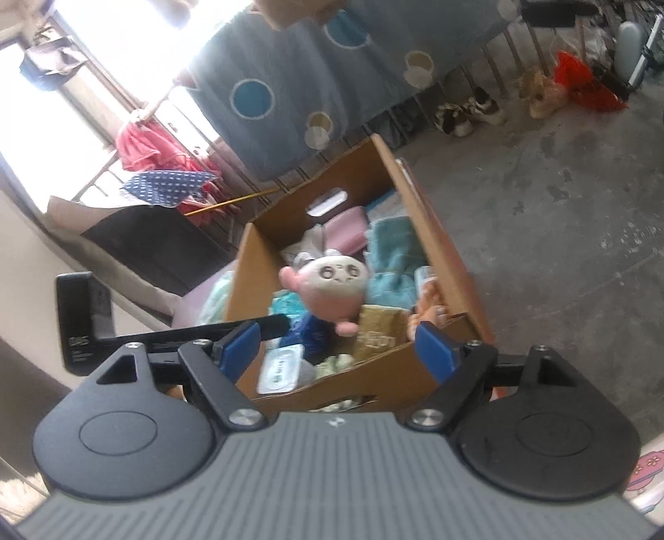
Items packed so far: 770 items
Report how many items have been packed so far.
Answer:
So far, 770 items have been packed.
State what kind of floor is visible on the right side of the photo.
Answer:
Bare grey concrete
Which of the concrete floor at pixel (560, 207) and the gold pack at pixel (379, 332) is the camera farther from? Tell me briefly.
Answer:
the concrete floor
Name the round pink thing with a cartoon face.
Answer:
A plush toy
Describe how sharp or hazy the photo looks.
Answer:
Slightly hazy and soft
From the concrete floor at pixel (560, 207), how far is the gold pack at pixel (379, 332)? Answer in cm. Tell me briefly.
Answer:
I get 87.9 centimetres.
